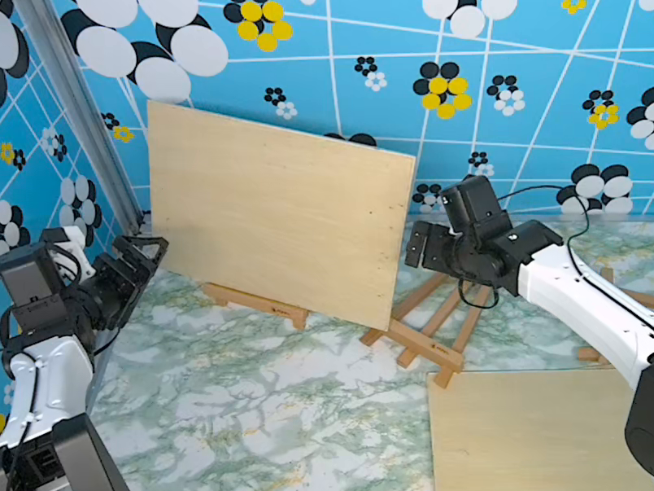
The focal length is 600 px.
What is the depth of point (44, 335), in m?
0.631
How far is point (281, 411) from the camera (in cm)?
96.3
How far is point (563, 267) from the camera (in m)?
0.644
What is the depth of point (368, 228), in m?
0.927
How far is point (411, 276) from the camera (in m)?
1.141
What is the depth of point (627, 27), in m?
0.959
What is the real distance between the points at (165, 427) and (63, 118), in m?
0.551
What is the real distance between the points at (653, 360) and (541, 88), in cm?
65.0
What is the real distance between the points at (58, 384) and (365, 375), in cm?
53.7
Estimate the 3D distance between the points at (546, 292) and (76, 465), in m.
0.468
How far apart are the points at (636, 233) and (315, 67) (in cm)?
70.4
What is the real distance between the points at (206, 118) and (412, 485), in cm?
65.0
